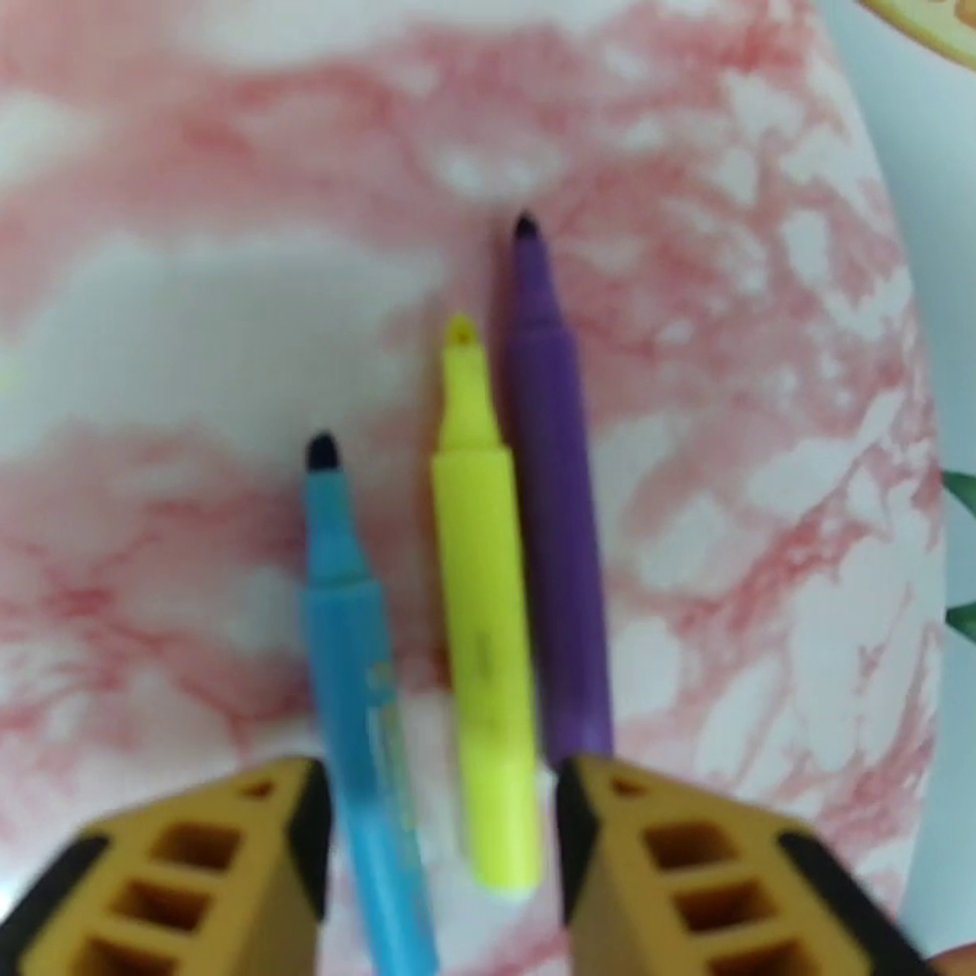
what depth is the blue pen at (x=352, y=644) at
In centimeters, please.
10.8 cm.

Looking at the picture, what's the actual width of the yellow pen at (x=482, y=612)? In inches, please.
0.6 in.

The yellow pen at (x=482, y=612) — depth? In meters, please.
0.119 m.

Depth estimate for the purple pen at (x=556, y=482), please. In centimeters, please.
12.7 cm.

